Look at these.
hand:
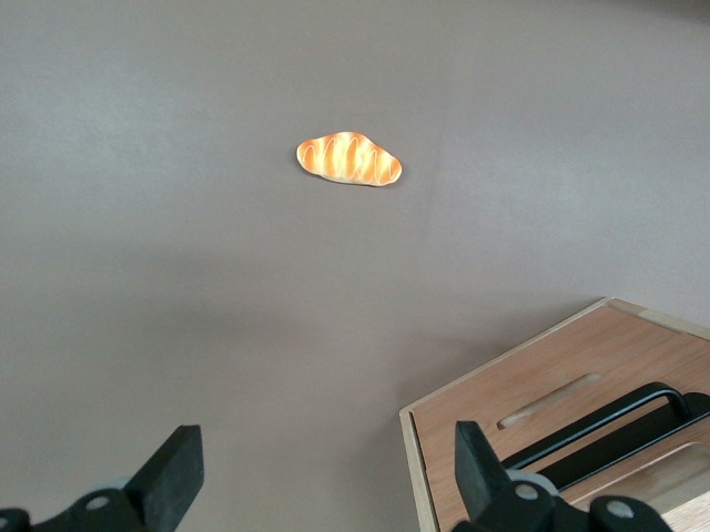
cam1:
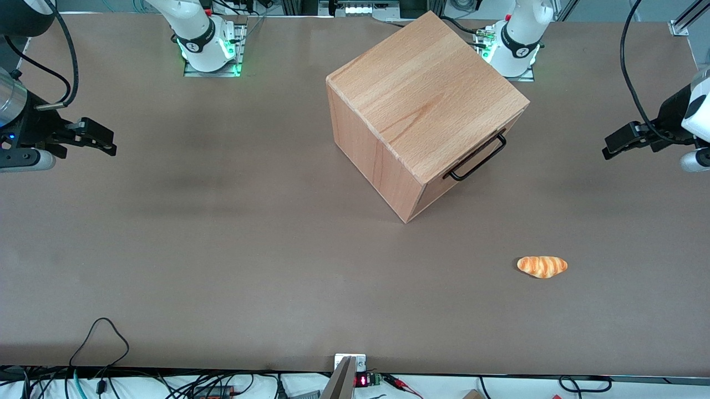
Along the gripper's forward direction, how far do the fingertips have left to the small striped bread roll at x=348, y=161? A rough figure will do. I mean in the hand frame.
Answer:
393 millimeters
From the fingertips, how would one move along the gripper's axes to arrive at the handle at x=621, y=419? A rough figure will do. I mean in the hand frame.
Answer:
238 millimeters right, 105 millimeters down, 184 millimeters forward
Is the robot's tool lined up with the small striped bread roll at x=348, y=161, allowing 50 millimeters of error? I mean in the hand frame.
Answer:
no
